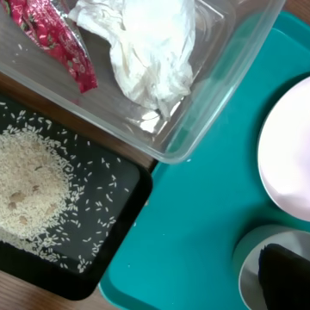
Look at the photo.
In the pointing direction, the distance still to close between the jaws and the red wrapper near (54, 39) is 9 inches.
Taken left-right from the claw, the red wrapper near (54, 39) is located 3 inches to the left.
From the wrist cam's viewpoint, getting the tool on the red wrapper near (54, 39) means going up.
The along-axis distance from the fingertips to the white napkin near (144, 43) works out to 9 inches.
In the end effector frame, the vertical misalignment between the approach axis and the white napkin near (144, 43) is 2 inches up.
Horizontally, the white napkin near (144, 43) is offset from the gripper to the right.
